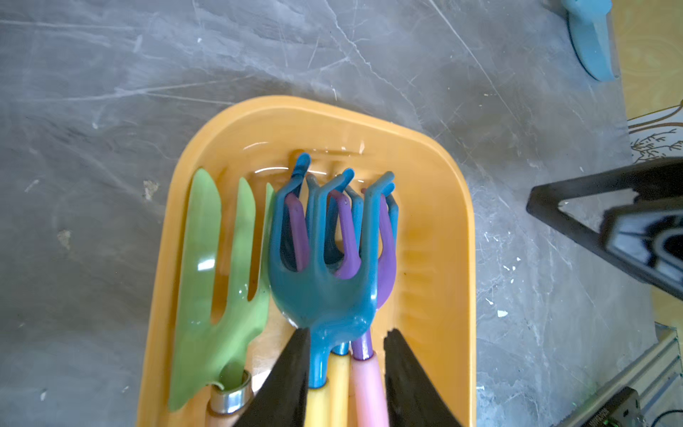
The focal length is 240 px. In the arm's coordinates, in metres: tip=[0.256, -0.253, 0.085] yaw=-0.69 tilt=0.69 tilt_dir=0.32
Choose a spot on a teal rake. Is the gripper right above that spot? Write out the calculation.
Teal rake: at (324, 292)
Where the gripper would land: (325, 322)
Offset right in the picture ~ 0.001 m
Offset up in the picture ~ 0.013 m
Picture right, in the arm's axes = (cos(yaw), sin(yaw)) = (cos(-0.69), sin(-0.69)) = (0.771, -0.637)
Picture up, in the arm's axes = (-sin(yaw), cos(yaw)) = (0.637, 0.771)
Move = offset right * picture right + offset up * picture up = 0.001 * (0.771, -0.637) + 0.013 * (0.637, 0.771) = (0.009, 0.009) m
Goal = tip + move = (0.256, -0.253) + (0.009, 0.009) = (0.265, -0.244) m
Length of the move = sqrt(0.009**2 + 0.009**2) = 0.013 m
Lined up (within 0.02 m)? 0.013 < 0.02, so yes
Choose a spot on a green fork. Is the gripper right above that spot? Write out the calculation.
Green fork: at (206, 281)
Where the gripper would land: (325, 322)
Offset right in the picture ~ -0.052 m
Offset up in the picture ~ 0.022 m
Picture right, in the arm's axes = (cos(yaw), sin(yaw)) = (cos(-0.69), sin(-0.69)) = (0.771, -0.637)
Picture up, in the arm's axes = (-sin(yaw), cos(yaw)) = (0.637, 0.771)
Move = offset right * picture right + offset up * picture up = -0.052 * (0.771, -0.637) + 0.022 * (0.637, 0.771) = (-0.026, 0.050) m
Goal = tip + move = (0.256, -0.253) + (-0.026, 0.050) = (0.230, -0.203) m
Length of the move = sqrt((-0.026)**2 + 0.050**2) = 0.056 m
Lined up (within 0.02 m)? 0.056 >= 0.02, so no
